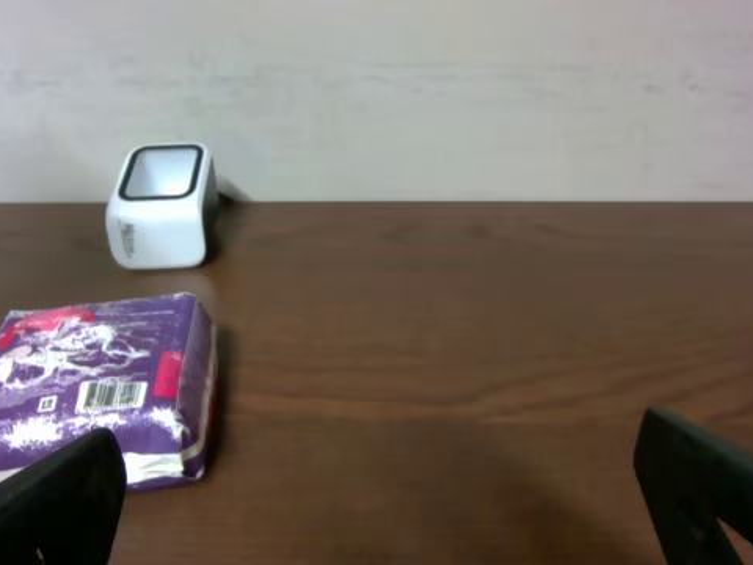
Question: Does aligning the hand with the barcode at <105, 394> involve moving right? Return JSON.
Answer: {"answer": false}

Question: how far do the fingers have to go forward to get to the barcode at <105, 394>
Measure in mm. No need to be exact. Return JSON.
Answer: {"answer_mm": 137}

